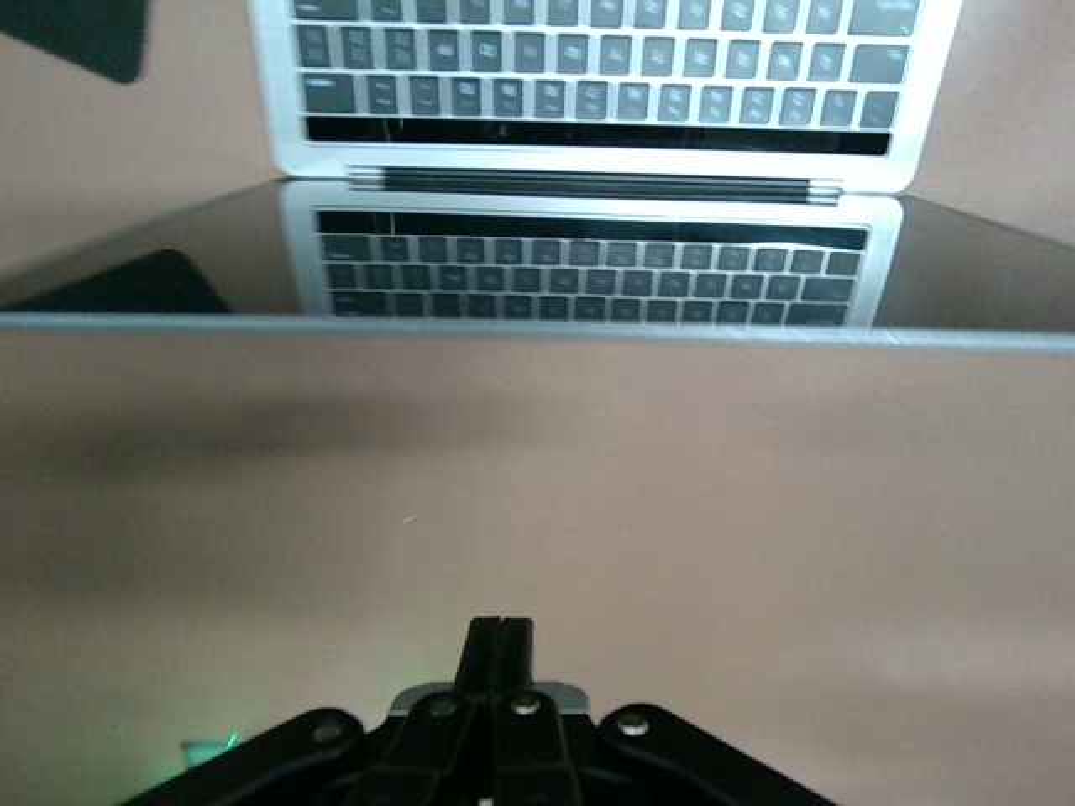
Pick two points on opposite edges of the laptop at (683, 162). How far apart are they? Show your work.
Real size: about 30.0 cm
Edge pixels: (277, 162), (917, 162)
Apparent size = 917 - 277 = 640 px
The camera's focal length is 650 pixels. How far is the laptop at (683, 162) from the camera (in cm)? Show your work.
Depth = focal length * real size / apparent size = 650 * 30.0 / 640 = 30.5 cm
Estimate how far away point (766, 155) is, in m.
0.301
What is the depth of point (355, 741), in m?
0.108
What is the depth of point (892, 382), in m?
0.359
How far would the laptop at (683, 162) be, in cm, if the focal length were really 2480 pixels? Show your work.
Depth = focal length * real size / apparent size = 2480 * 30.0 / 640 = 116.2 cm
